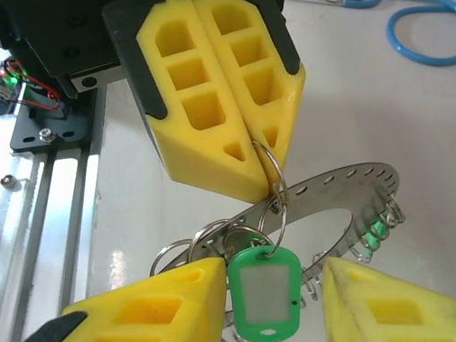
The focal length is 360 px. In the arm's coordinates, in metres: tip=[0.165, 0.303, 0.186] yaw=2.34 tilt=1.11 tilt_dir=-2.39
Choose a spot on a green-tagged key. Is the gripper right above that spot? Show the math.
Green-tagged key: pixel (265, 281)
Going straight down, the gripper lands at: (274, 281)
Gap right in the picture ≈ -0.002 m
Gap up in the picture ≈ 0.001 m
Picture right, in the arm's axes = (cos(yaw), sin(yaw)) = (cos(2.34), sin(2.34)) = (-0.696, 0.718)
Picture up, in the arm's axes = (-sin(yaw), cos(yaw)) = (-0.718, -0.696)
Move = gap right · picture right + gap up · picture up = -0.002 · (-0.696, 0.718) + 0.001 · (-0.718, -0.696) = (0.001, -0.002) m
Goal = tip + move = (0.165, 0.303) + (0.001, -0.002) = (0.166, 0.301) m
Distance to move = √(0.001² + (-0.002)²) = 0.002 m
Lined up (within 0.02 m)? 0.002 < 0.02, so yes
